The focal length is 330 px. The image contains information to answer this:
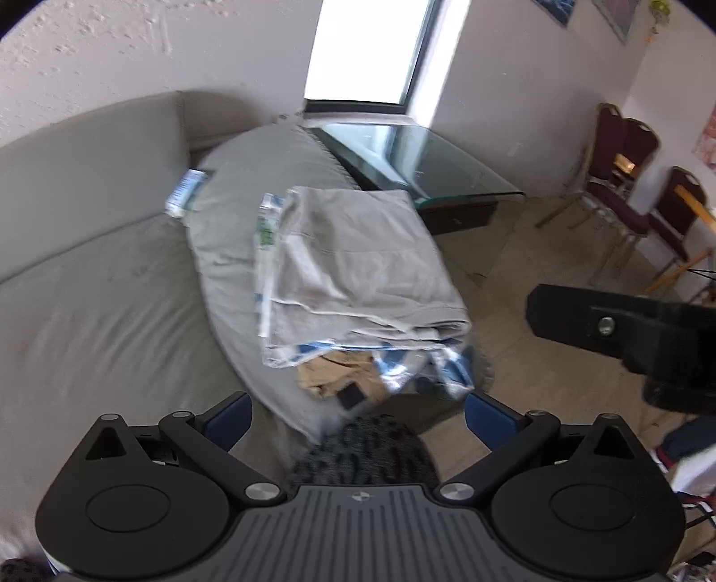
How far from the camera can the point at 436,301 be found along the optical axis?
39.3cm

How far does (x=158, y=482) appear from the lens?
2.16 inches

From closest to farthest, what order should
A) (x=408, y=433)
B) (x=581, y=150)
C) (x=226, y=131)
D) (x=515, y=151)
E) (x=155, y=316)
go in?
(x=408, y=433) → (x=155, y=316) → (x=226, y=131) → (x=515, y=151) → (x=581, y=150)

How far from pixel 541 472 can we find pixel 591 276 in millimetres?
1837

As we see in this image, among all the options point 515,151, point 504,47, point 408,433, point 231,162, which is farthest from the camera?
point 515,151

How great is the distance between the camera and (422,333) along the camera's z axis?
0.359m

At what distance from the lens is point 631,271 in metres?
1.660

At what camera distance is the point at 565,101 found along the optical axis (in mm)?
1290

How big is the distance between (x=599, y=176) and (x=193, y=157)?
1815 millimetres

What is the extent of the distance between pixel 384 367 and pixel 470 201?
63.4cm

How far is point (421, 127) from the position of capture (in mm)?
1103

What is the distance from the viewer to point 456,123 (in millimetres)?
1126

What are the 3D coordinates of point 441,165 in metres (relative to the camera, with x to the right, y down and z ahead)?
(0.226, -0.428, 0.888)

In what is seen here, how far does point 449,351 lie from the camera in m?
0.365

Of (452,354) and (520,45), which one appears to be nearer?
(452,354)

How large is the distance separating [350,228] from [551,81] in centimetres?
154.1

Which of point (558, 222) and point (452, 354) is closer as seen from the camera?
point (452, 354)

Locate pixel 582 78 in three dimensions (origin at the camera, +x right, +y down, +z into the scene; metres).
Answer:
(1.213, -1.304, 1.199)

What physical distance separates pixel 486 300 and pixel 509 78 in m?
0.960

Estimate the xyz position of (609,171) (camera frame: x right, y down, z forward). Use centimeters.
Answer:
(133.3, -76.7, 132.7)

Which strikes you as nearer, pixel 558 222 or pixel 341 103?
pixel 341 103

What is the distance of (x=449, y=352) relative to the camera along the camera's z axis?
1.199ft

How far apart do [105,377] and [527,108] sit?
1.770 metres
